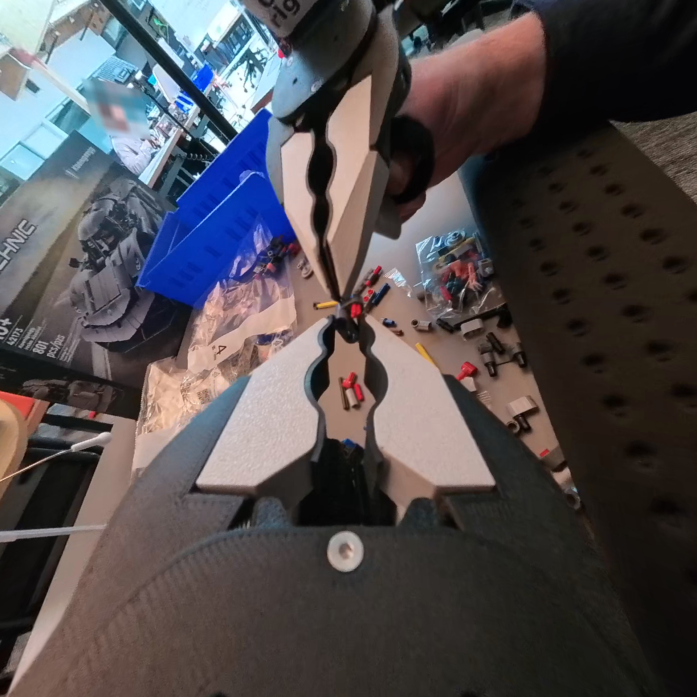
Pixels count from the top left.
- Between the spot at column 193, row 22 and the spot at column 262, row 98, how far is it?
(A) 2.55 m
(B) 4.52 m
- (B)
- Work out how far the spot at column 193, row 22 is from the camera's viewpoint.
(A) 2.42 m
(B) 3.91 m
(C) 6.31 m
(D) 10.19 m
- (B)
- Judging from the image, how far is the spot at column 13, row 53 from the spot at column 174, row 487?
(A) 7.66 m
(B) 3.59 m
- (A)
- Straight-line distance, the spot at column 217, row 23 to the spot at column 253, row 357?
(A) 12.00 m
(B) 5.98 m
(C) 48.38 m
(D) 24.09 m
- (B)
